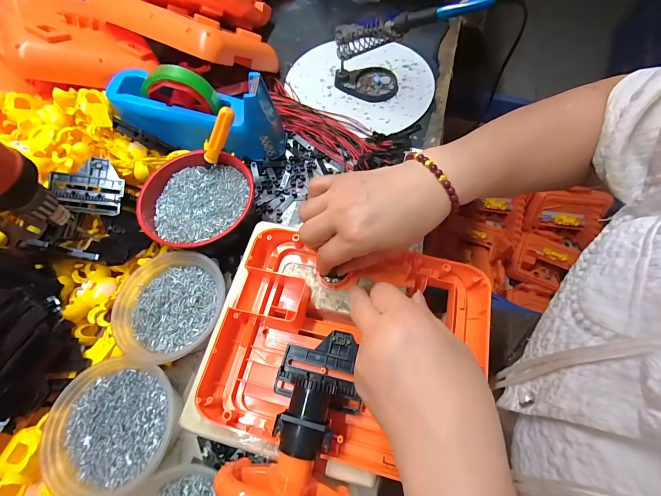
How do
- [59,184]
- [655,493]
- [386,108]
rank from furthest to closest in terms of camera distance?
1. [386,108]
2. [59,184]
3. [655,493]

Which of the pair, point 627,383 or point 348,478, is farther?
point 348,478

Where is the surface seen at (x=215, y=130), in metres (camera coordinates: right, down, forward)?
(-0.123, -0.125, 0.338)

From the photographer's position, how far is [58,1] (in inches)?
17.30

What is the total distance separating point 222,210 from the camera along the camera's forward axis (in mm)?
364

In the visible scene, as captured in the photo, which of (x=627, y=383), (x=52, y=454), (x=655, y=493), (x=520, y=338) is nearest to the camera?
(x=655, y=493)

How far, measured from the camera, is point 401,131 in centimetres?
46.1

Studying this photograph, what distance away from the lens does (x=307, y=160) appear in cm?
44.7

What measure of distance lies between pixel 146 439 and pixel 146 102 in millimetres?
359

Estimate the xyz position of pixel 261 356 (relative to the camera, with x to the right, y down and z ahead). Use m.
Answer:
(-0.064, 0.100, 0.291)

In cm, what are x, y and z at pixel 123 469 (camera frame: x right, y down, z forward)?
(-17.1, 18.3, 26.1)

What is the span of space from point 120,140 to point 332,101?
0.302 metres

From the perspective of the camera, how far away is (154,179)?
1.207 ft

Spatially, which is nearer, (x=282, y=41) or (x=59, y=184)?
(x=59, y=184)

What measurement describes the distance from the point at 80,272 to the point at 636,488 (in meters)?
0.511

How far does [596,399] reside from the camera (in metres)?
0.195

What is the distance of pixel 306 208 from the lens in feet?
0.877

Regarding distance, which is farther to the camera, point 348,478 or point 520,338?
point 520,338

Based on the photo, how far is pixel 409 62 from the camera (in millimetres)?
527

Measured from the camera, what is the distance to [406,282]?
317 mm

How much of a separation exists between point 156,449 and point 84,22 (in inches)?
22.34

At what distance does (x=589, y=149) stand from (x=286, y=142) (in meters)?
0.354
